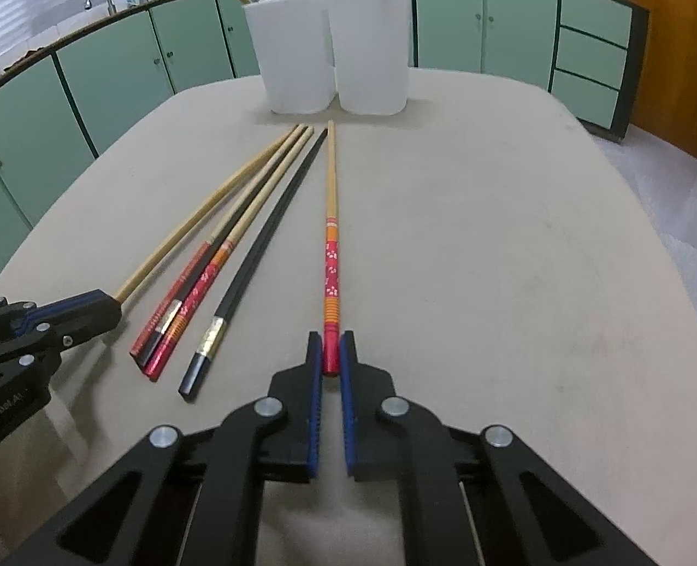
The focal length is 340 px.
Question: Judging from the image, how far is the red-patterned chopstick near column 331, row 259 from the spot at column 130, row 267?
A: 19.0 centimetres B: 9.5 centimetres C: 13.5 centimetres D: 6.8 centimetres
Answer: C

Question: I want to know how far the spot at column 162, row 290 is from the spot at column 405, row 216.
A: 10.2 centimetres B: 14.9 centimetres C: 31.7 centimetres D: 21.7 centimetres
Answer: B

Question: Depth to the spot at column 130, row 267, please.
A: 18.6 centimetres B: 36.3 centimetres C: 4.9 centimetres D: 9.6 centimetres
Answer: A

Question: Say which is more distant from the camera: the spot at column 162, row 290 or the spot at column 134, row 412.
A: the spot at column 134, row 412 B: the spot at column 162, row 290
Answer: B

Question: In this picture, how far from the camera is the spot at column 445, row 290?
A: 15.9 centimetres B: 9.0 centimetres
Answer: A

